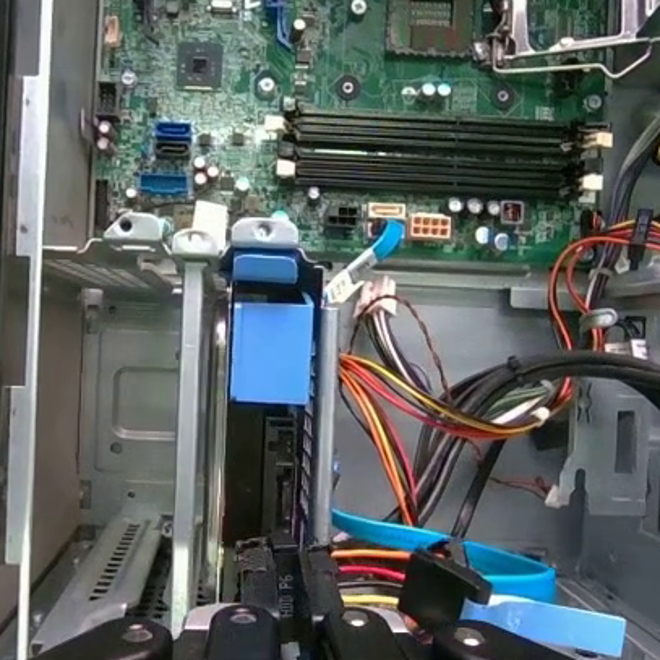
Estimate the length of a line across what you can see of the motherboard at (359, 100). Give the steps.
True span ≈ 24.1 cm
Endpoints: (97, 92), (601, 108)
Apparent span = √((601 − 97)² + (108 − 92)²) = 504 px
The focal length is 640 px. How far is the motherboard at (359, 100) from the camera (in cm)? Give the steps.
Depth = focal length × true span / apparent span = 640 × 24.1 / 504 = 30.6 cm
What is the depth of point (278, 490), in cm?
17.2
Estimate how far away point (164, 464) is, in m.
0.323
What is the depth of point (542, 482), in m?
0.323
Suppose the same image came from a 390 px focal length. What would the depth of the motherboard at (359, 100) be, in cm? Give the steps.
Depth = focal length × true span / apparent span = 390 × 24.1 / 504 = 18.6 cm
